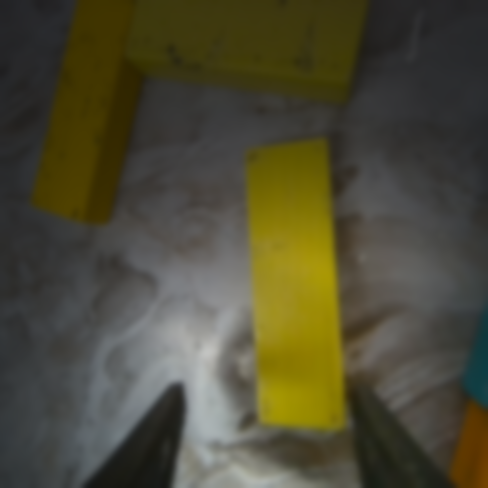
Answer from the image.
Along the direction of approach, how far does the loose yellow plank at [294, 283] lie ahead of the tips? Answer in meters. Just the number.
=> 0.014
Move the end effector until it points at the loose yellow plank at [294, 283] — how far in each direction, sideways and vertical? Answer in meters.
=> right: 0.008 and up: 0.036
